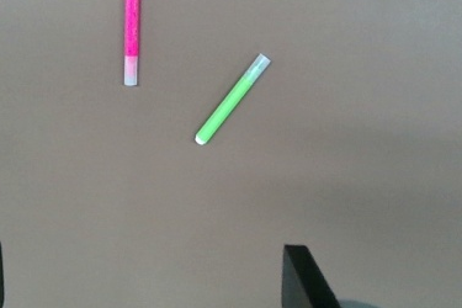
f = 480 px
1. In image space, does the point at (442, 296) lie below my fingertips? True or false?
True.
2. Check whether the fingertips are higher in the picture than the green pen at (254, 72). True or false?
False.
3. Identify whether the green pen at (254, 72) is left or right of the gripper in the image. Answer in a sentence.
Horizontally, the green pen at (254, 72) is offset from the gripper to the right.
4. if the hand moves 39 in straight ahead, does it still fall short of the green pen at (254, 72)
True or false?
False.
